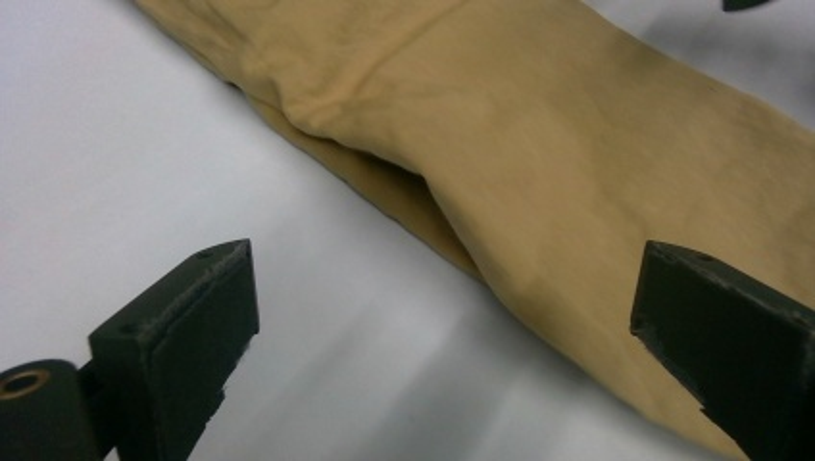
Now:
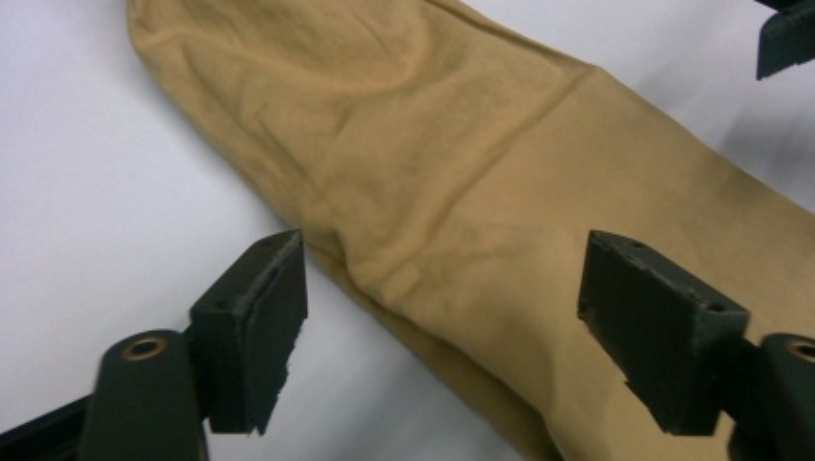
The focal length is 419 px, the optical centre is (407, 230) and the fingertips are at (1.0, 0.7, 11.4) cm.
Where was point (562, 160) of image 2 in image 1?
[480, 38]
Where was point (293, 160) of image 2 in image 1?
[235, 29]
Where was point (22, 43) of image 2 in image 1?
out of view
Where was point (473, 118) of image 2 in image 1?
[399, 3]
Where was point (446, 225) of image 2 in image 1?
[371, 82]
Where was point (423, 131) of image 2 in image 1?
[350, 8]
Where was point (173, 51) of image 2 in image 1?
out of view
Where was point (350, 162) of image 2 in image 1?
[284, 28]
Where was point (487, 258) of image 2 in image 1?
[405, 105]
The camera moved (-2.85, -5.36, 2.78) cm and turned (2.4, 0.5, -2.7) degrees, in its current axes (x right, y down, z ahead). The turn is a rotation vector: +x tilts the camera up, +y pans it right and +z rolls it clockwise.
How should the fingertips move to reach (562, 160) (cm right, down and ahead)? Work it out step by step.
Match in image 1: (480, 38)
Lens distortion: small
With the camera's turn undone = (480, 38) rotated by (-2.4, -0.5, 2.7) degrees = (483, 63)
Parallax in y = 63 − 160 = -97 px
Pixels from centre = 63 − 230 = -167 px
Depth = (focal length × move down − pixels from centre × move ahead) ÷ parallax = (419 × (-5.36) − (-167) × 2.78) ÷ (-97) = (-2245.84 − (-464.26)) ÷ (-97) = -1781.58 ÷ (-97) = 18.4 cm
Right of the camera = (x − centre x) × depth ÷ focal length = (562 − 407) × 18.4 ÷ 419 = 6.8 cm
Down from the camera = (y − centre y) × depth ÷ focal length = (160 − 230) × 18.4 ÷ 419 = -3.1 cm
Offset = (right, down, depth) − fingertips = (6.8, -3.1, 18.4) − (1.0, 0.7, 11.4) = (5.8, -3.8, 7.0) cm
Would the fingertips close on that exact spot? no
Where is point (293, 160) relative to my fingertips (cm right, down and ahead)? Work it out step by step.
Match in image 1: (235, 29)
Lens distortion: small
With the camera's turn undone = (235, 29) rotated by (-2.4, -0.5, 2.7) degrees = (243, 42)
Parallax in y = 42 − 160 = -118 px
Pixels from centre = 42 − 230 = -188 px
Depth = (focal length × move down − pixels from centre × move ahead) ÷ parallax = (419 × (-5.36) − (-188) × 2.78) ÷ (-118) = (-2245.84 − (-522.64)) ÷ (-118) = -1723.2 ÷ (-118) = 14.6 cm
Right of the camera = (x − centre x) × depth ÷ focal length = (293 − 407) × 14.6 ÷ 419 = -4.0 cm
Down from the camera = (y − centre y) × depth ÷ focal length = (160 − 230) × 14.6 ÷ 419 = -2.4 cm
Offset = (right, down, depth) − fingertips = (-4.0, -2.4, 14.6) − (1.0, 0.7, 11.4) = (-5.0, -3.1, 3.2) cm
Would the fingertips close on that exact spot? no
